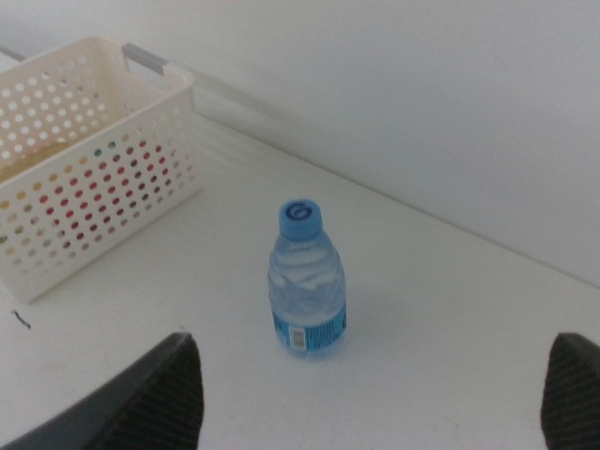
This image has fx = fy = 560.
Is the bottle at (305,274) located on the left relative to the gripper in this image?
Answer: Yes
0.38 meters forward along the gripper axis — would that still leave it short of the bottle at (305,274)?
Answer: No
